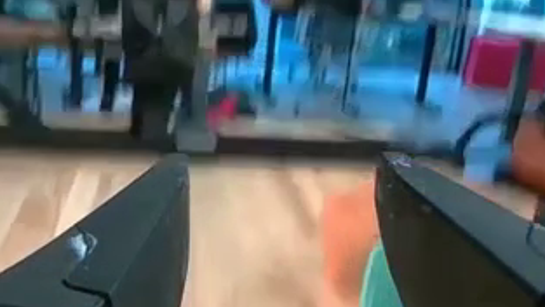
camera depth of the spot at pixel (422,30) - 14 feet
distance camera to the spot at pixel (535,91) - 12 feet
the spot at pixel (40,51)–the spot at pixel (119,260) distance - 6 feet
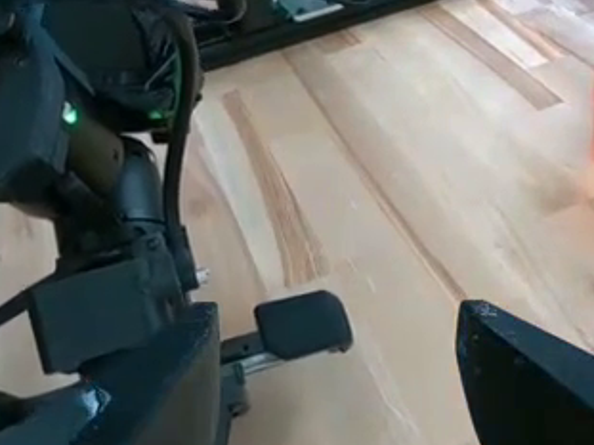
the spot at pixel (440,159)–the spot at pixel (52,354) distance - 1 foot
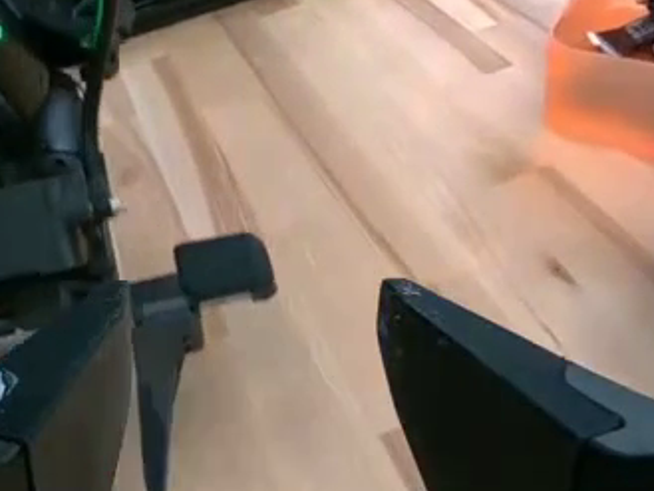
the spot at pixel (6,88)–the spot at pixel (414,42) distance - 1 foot
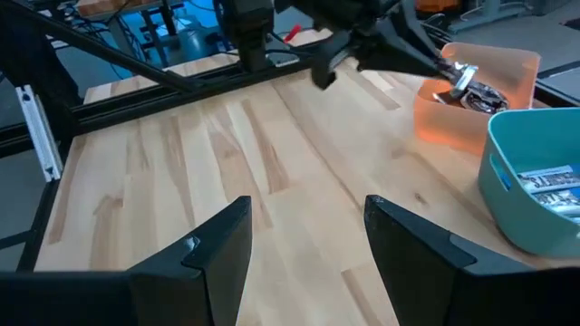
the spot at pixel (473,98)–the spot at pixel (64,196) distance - 2 feet
